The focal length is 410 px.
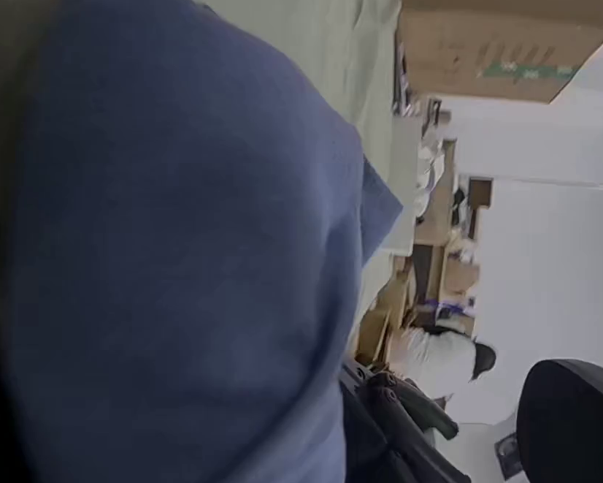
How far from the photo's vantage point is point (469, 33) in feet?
2.549

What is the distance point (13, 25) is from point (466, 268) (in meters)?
3.090

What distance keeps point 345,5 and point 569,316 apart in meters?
3.319

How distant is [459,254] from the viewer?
294.5cm

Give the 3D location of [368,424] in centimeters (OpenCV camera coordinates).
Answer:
(2.7, 7.8, 16.4)

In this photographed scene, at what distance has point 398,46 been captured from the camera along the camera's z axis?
77.8 cm

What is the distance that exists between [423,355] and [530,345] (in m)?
1.290

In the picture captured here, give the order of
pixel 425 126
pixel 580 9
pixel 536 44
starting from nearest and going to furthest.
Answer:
1. pixel 580 9
2. pixel 536 44
3. pixel 425 126

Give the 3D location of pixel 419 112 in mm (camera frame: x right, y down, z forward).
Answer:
(388, -412, 1269)

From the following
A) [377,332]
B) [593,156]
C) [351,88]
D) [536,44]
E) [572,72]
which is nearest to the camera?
[351,88]

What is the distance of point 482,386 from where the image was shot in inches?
116.83

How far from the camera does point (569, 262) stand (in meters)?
2.794

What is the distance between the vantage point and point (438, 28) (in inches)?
30.93

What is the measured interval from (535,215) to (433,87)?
2.250 meters

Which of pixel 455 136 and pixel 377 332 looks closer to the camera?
pixel 377 332

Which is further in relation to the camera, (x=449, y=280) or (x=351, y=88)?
(x=449, y=280)

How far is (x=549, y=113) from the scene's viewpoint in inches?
101.62

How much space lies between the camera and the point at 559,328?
2806 millimetres

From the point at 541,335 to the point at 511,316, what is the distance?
30.0 cm

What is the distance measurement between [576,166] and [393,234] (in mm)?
2772

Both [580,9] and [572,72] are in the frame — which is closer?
[580,9]

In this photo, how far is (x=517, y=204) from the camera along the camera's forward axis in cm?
291.7

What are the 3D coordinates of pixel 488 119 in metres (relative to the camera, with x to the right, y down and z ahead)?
(1.444, -0.888, 2.872)
